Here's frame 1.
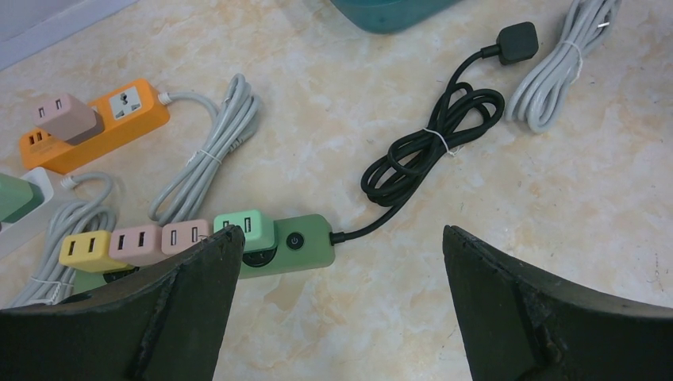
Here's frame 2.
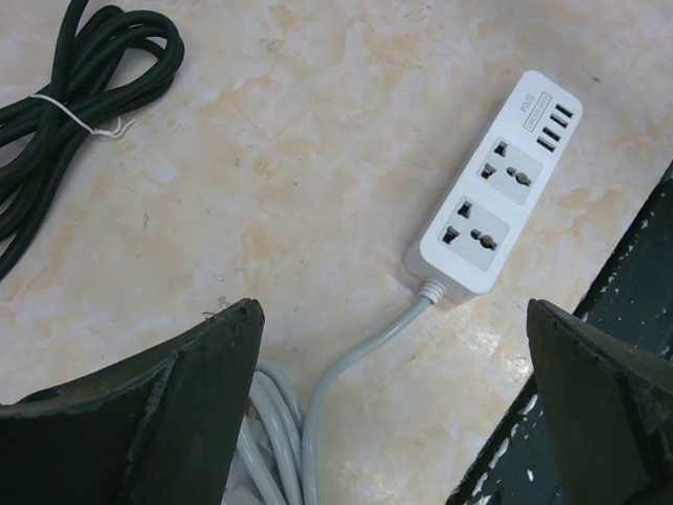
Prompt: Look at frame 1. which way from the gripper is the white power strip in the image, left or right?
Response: left

